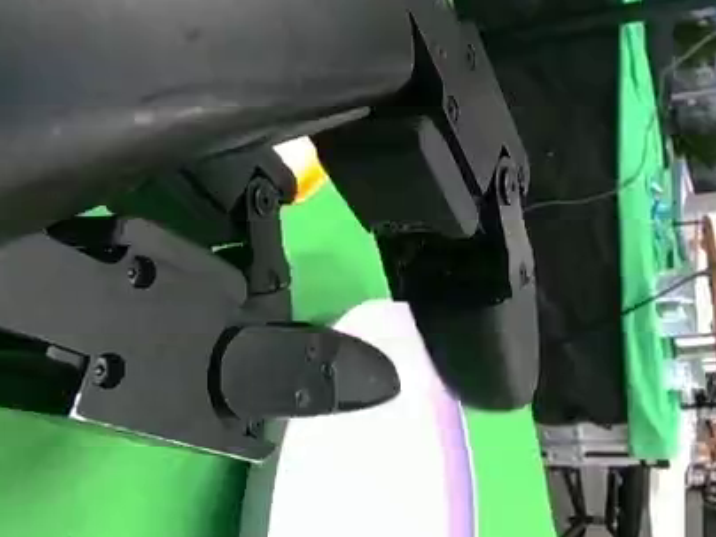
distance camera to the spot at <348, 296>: 0.33 m
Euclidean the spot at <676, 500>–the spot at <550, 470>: 2.30 m
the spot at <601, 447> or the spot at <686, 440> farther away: The spot at <686, 440>
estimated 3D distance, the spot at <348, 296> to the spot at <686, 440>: 1.29 m
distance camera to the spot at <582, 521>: 3.48 m
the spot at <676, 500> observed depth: 1.33 m
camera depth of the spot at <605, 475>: 3.85 m
